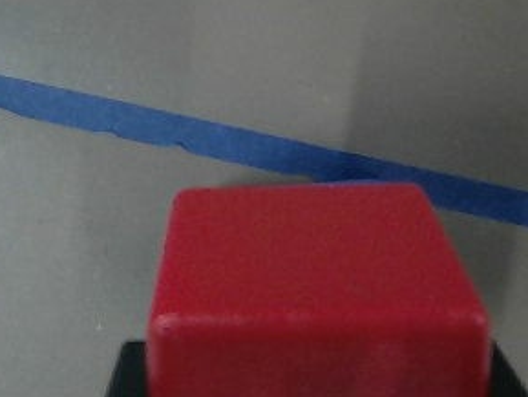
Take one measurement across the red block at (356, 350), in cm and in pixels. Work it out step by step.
Real size ≈ 5.0 cm
Edge pixels: (148, 350), (488, 350)
Apparent size = 488 − 148 = 340 px
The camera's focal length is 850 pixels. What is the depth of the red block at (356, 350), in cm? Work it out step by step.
Distance = focal length × real size / apparent size = 850 × 5.0 / 340 = 12.5 cm
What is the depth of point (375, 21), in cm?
22.4
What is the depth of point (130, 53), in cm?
22.6
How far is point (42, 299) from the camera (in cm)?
23.8
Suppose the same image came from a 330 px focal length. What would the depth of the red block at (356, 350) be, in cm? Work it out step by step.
Distance = focal length × real size / apparent size = 330 × 5.0 / 340 = 4.9 cm
